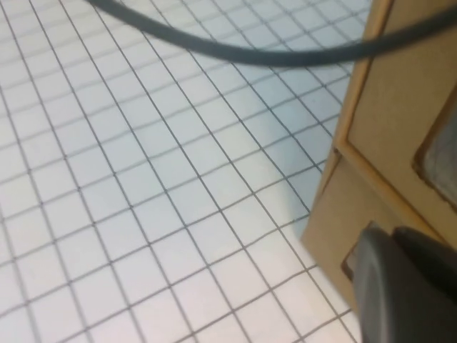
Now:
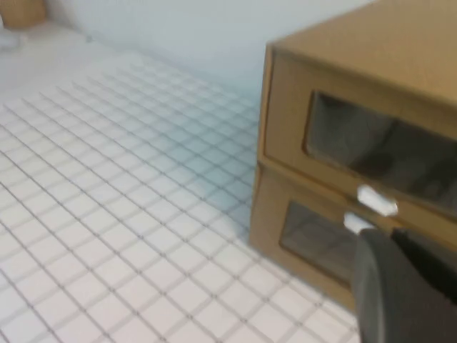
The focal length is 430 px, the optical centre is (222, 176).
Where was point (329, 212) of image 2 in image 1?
hidden
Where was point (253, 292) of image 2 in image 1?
[286, 317]
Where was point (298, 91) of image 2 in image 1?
[435, 63]
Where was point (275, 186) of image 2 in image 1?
[354, 193]
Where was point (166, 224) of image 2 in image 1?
[203, 177]
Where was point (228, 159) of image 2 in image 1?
[317, 92]
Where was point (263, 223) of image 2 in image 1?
[326, 227]
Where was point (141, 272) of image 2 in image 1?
[151, 243]
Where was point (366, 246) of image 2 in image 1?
on the gripper
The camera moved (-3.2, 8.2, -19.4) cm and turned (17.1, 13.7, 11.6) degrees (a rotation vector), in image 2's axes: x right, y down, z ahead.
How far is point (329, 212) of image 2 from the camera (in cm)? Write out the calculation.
In image 1: hidden, so can't triangulate
Depth by eye ≈ 46.6 cm
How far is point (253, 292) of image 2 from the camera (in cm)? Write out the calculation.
In image 1: (286, 317)
Lens distortion: small
With the camera's turn undone = (286, 317) rotated by (-17.1, -13.7, -11.6) degrees = (230, 467)
Parallax in y = 467 − 292 = 175 px
Pixels from centre = 467 − 176 = 291 px
Depth = (focal length × move down − pixels from centre × move ahead) / parallax = (430 × 8.2 − 291 × (-19.4)) / 175 = (3526 − (-5645.4)) / 175 = 9171.4 / 175 = 52.4 cm
